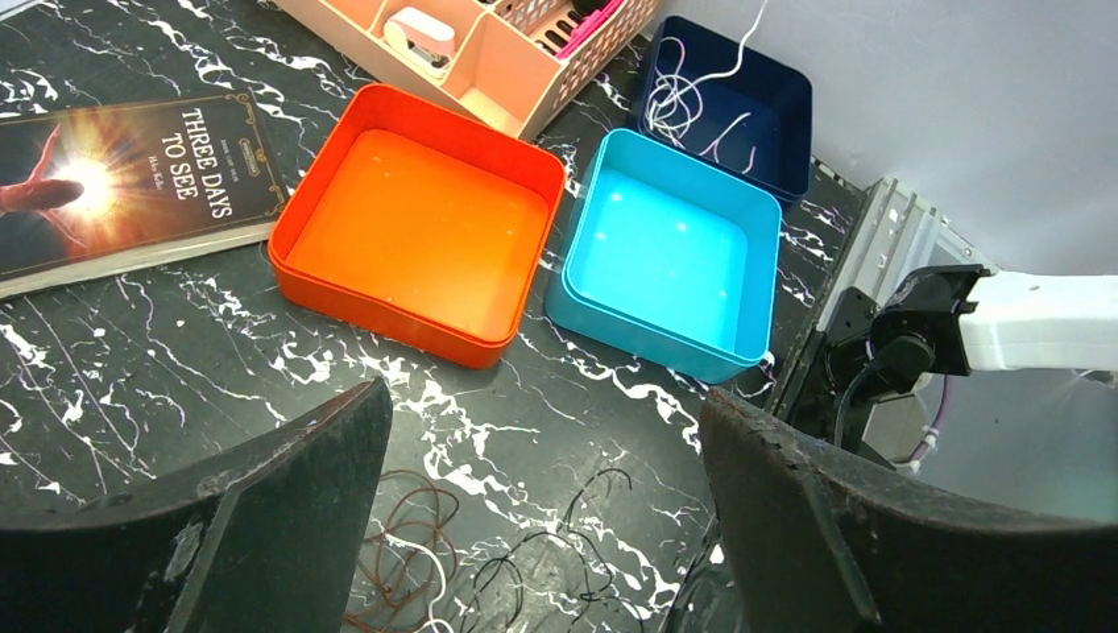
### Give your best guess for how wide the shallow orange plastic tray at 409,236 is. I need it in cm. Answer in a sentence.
The breadth of the shallow orange plastic tray at 409,236 is about 19.5 centimetres.

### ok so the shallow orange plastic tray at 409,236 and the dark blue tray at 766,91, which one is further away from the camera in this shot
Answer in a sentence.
Of the shallow orange plastic tray at 409,236 and the dark blue tray at 766,91, the more remote from the camera is the dark blue tray.

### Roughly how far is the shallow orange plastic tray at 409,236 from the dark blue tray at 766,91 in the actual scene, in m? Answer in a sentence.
A straight line from the shallow orange plastic tray at 409,236 to the dark blue tray at 766,91 would be 0.453 metres long.

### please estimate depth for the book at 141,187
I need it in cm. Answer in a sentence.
Seen from the camera, the book at 141,187 lies at a depth of 42.1 centimetres.

